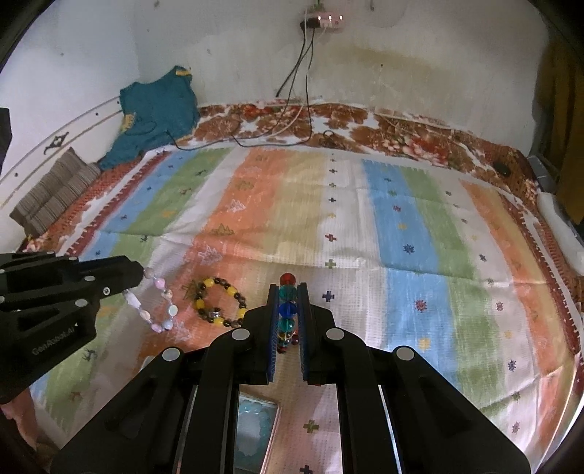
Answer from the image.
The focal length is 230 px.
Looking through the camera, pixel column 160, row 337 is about 239 millimetres away.
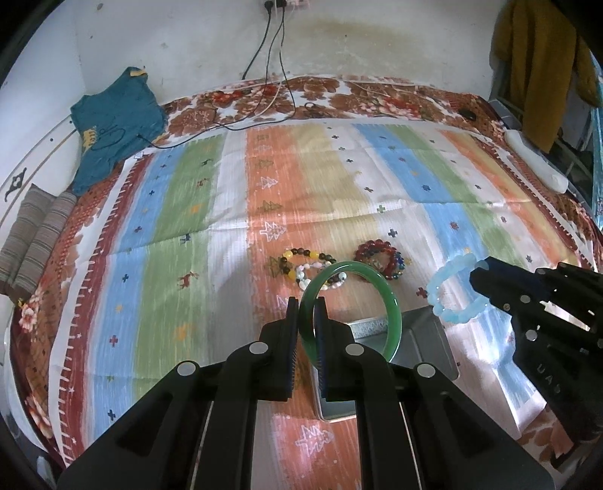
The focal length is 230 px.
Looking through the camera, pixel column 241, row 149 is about 524 millimetres away.
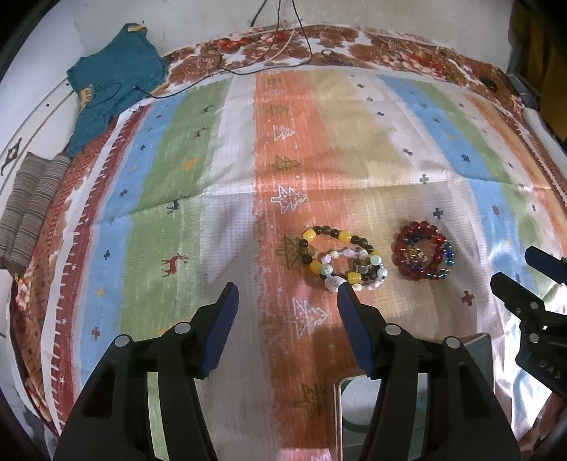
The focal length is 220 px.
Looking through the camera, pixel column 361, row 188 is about 258 millimetres away.
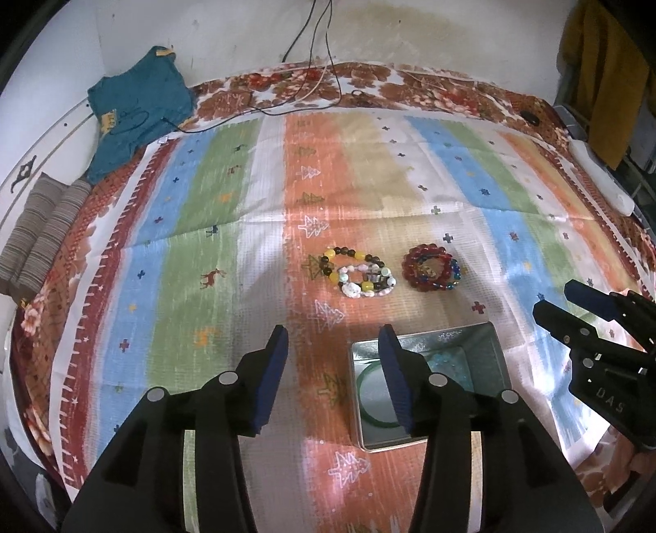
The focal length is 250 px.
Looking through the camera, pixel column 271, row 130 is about 508 millimetres away.
